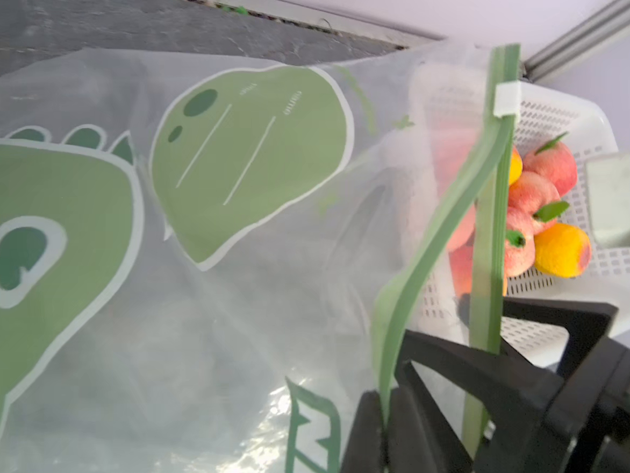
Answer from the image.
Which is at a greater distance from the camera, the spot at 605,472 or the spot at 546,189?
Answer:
The spot at 546,189.
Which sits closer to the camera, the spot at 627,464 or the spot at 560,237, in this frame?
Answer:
The spot at 627,464.
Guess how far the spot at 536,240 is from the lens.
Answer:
40.6 centimetres.
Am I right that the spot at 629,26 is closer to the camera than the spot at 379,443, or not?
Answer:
No.
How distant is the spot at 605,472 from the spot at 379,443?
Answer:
6.2 centimetres.
